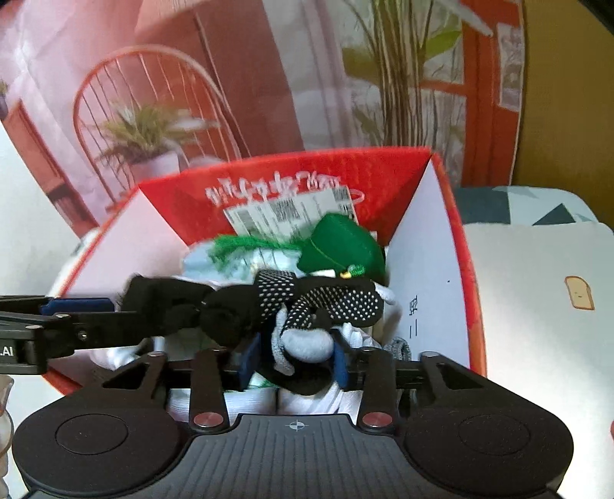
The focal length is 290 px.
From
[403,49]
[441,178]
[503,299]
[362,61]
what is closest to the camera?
[441,178]

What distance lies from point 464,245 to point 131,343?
20.4 centimetres

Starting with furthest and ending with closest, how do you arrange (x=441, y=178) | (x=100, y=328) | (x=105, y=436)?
(x=441, y=178)
(x=100, y=328)
(x=105, y=436)

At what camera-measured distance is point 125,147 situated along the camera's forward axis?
0.508m

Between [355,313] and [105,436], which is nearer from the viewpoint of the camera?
[105,436]

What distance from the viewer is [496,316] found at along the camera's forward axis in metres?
0.218

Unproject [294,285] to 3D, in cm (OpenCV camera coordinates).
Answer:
(0.0, 0.9, 14.9)

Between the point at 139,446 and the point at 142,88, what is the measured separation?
0.568 meters

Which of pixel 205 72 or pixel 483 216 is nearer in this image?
pixel 483 216

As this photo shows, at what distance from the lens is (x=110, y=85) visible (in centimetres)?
38.7

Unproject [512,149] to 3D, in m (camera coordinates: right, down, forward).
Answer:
(0.380, -0.207, 0.360)

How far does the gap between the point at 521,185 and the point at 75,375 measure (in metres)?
0.689

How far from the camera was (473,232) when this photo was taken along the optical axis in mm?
285

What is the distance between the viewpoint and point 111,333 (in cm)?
14.6

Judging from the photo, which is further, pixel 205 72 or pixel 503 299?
pixel 205 72

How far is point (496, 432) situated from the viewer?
4.3 cm

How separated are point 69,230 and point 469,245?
1.108 meters

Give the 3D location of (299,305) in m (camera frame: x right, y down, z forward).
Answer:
(0.002, 0.019, 0.142)

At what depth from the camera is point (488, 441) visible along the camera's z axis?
41mm

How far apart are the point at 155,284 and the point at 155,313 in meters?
0.021

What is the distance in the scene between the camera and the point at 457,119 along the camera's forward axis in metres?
0.358

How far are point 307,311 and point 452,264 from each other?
0.080m

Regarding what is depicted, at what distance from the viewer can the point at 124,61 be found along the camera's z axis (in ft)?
1.140
